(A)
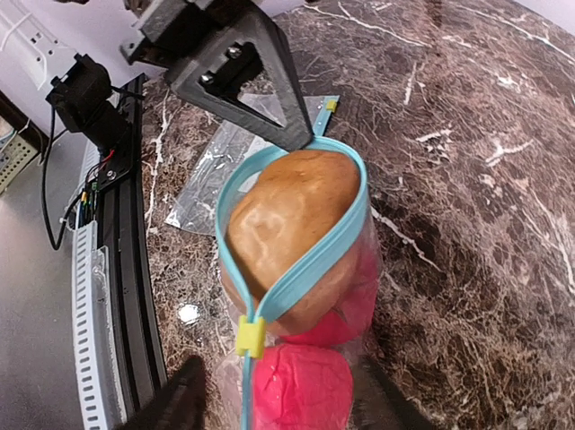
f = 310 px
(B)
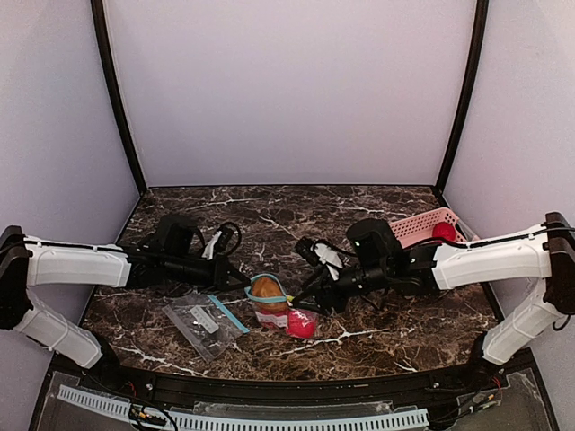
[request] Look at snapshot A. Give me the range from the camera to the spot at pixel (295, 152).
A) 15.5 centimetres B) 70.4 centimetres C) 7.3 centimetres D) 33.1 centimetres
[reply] A)
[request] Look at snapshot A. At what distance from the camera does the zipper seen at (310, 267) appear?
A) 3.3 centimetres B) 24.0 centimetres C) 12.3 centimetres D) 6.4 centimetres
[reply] C)
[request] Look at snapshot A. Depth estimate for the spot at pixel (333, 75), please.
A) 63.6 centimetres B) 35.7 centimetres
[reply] B)
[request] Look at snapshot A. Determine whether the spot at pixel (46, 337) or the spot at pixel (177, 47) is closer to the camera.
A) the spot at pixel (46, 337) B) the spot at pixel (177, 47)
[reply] B)
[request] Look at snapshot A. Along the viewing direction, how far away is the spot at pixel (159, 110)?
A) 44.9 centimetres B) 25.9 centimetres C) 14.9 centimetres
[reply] A)
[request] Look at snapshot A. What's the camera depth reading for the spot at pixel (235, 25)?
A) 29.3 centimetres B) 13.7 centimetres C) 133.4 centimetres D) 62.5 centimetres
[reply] B)
